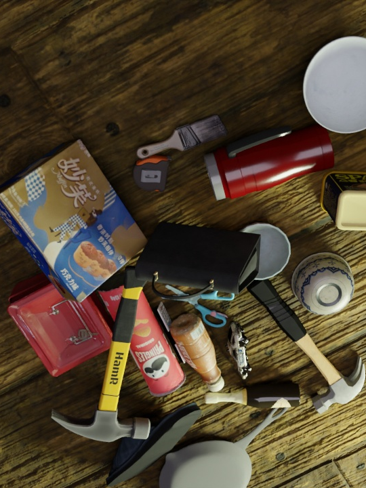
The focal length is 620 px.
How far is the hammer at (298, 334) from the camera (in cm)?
118.1
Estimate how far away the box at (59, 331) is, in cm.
107.3
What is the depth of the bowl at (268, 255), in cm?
108.9
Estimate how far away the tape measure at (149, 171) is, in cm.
101.2
